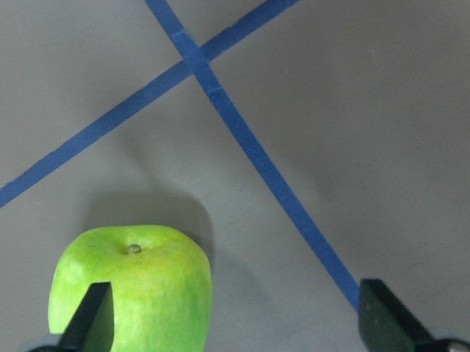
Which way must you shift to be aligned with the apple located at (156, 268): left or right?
left
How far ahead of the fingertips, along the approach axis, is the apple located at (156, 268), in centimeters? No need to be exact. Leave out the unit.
2
